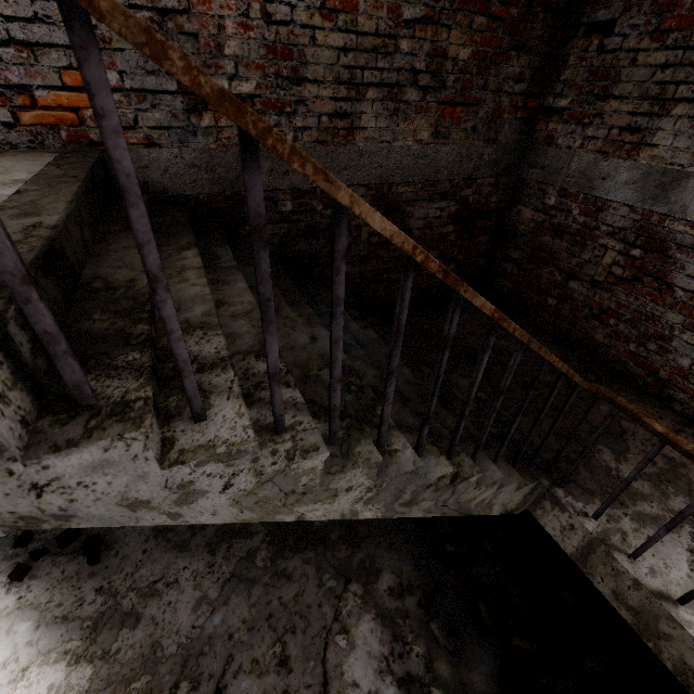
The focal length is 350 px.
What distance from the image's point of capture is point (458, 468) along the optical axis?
167 cm

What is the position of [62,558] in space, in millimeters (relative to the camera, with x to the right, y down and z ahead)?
(-2842, 2117, 3465)

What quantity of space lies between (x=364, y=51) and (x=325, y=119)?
20.6 inches

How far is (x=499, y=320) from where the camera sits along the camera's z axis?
1173mm

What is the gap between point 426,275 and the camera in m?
4.05

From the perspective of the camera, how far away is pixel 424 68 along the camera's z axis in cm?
279

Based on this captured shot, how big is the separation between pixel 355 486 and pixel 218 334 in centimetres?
72

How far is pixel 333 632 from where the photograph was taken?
10.1 feet

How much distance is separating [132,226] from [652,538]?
267 cm

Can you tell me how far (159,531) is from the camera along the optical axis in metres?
3.71

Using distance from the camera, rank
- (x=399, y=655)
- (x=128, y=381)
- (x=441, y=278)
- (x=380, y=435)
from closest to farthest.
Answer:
(x=128, y=381) < (x=441, y=278) < (x=380, y=435) < (x=399, y=655)

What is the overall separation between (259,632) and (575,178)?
5.03 metres

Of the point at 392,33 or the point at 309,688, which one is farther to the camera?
the point at 309,688

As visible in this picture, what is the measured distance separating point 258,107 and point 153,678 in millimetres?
4491

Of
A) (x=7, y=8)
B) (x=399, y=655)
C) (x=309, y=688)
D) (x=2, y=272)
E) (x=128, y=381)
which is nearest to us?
(x=2, y=272)

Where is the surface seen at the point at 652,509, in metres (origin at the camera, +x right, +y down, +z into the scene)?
(1.96, 1.04, 2.22)

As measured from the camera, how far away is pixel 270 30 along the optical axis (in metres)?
2.27

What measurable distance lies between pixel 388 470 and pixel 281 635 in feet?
9.19

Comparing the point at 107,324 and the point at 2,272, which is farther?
the point at 107,324

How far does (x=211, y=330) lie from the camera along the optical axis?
1.26m

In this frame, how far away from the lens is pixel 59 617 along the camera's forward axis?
3.09m

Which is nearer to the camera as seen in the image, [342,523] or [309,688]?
[309,688]

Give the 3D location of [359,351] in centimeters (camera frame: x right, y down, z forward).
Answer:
(8, 3, 214)
